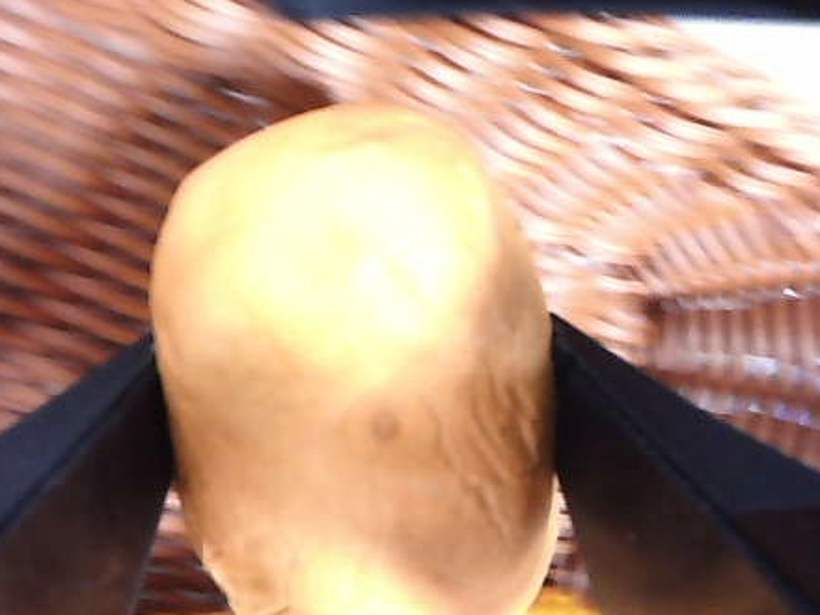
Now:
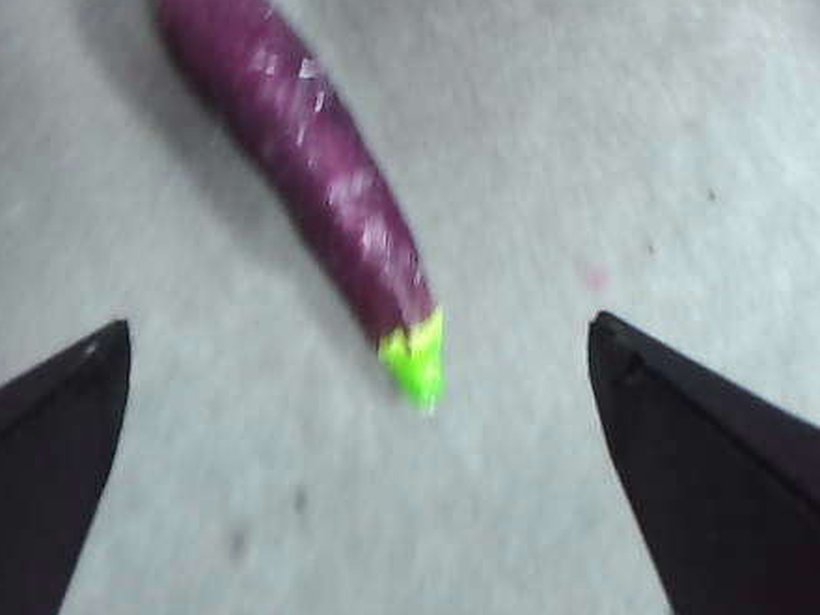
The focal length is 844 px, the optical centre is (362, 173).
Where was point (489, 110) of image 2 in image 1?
out of view
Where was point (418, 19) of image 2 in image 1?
out of view
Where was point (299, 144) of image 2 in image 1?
out of view
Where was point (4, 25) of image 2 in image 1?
out of view
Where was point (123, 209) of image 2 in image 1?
out of view
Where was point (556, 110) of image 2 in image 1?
out of view
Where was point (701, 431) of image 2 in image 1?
on the gripper
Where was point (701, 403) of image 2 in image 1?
on the gripper
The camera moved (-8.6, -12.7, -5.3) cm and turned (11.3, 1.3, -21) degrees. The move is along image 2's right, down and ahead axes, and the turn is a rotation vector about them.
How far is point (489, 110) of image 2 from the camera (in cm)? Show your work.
Match in image 1: out of view, so can't triangulate
Depth ≈ 37.0 cm
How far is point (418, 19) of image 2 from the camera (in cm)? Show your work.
Match in image 1: out of view, so can't triangulate
Depth ≈ 36.6 cm
